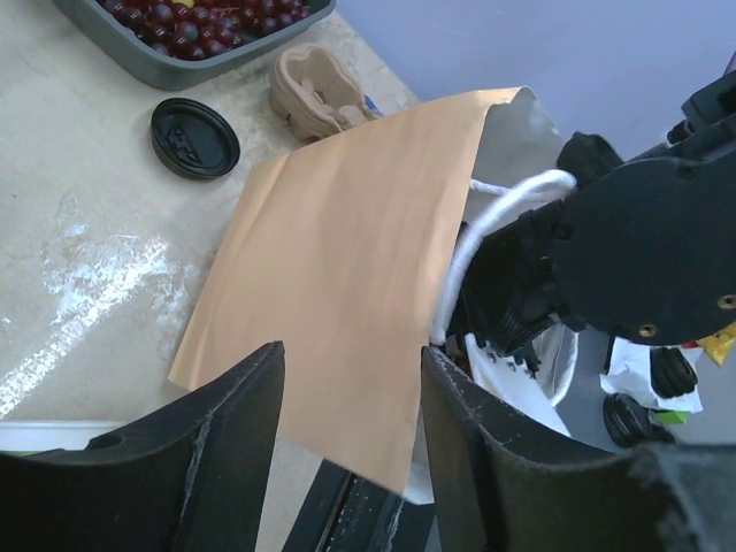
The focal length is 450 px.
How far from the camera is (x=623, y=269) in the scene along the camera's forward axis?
13.9 centimetres

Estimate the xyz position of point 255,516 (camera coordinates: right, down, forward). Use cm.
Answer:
(-3.0, 6.0, 11.2)

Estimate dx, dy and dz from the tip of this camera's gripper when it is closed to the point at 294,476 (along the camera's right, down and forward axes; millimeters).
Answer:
(-69, 165, 281)

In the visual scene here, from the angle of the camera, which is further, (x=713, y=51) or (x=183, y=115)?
(x=713, y=51)

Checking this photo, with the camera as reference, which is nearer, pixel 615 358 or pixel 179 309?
pixel 179 309

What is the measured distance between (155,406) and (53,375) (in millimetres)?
79

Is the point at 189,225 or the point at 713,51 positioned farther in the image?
the point at 713,51

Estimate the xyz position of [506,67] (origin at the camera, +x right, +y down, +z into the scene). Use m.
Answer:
(0.219, -0.355, 0.743)

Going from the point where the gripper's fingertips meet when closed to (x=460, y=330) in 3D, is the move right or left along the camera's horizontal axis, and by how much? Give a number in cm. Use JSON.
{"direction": "right", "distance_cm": 4.9}

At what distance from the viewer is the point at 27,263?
1.171 ft

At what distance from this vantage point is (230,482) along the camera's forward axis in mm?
90

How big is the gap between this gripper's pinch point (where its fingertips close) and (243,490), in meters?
0.058

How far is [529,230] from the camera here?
214 mm

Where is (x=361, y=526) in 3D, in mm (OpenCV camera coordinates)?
(-14, 248, 447)

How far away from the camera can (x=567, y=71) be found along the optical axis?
71.5 cm

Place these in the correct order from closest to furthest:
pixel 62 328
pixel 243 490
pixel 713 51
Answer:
pixel 243 490
pixel 62 328
pixel 713 51

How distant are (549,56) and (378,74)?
10.78 inches

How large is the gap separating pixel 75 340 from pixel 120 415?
7.1 centimetres

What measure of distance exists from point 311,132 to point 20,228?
313 mm

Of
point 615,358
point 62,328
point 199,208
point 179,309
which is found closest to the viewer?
point 62,328

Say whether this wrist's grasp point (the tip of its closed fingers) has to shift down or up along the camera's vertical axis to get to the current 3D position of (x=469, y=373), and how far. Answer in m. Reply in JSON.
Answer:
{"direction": "down", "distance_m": 0.020}

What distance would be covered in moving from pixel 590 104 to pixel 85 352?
786 mm

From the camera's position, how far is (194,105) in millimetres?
478

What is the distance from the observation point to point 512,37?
70.7 cm

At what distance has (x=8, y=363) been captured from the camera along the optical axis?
33.0cm

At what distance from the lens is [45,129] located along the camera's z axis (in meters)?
0.400

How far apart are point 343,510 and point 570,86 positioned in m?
0.710
